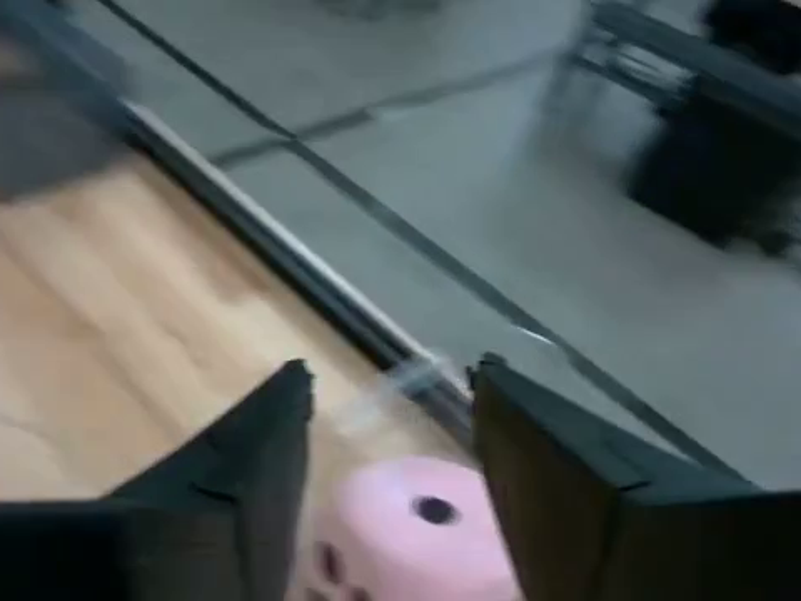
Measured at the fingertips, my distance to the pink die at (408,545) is 13.8 centimetres.
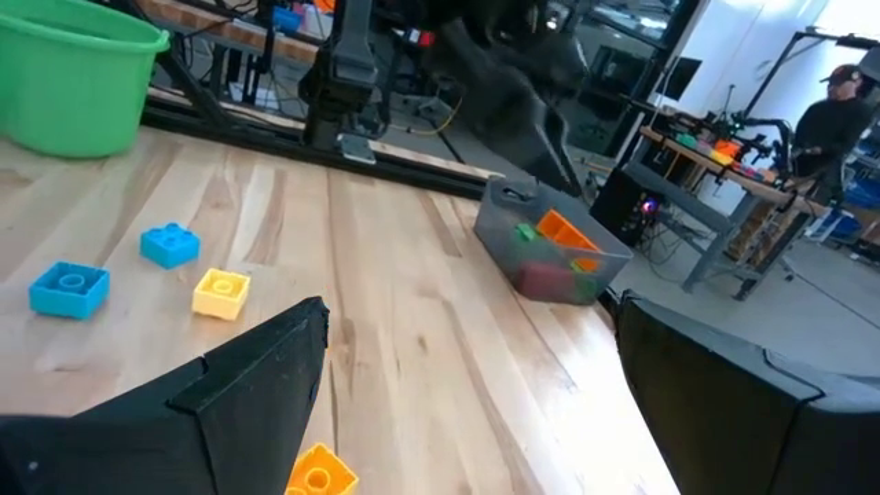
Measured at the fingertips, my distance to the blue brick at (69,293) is 30.7 centimetres.
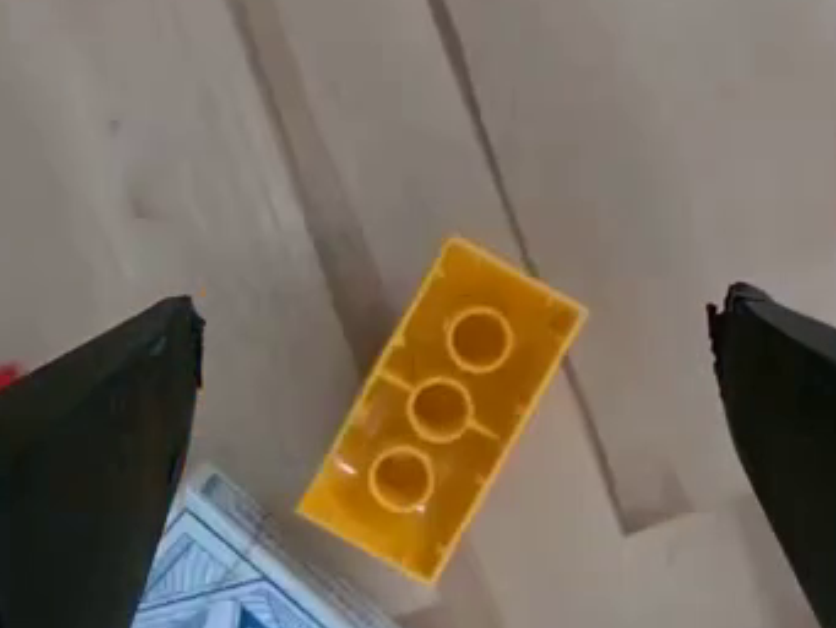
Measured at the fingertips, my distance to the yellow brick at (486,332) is 5.2 centimetres.
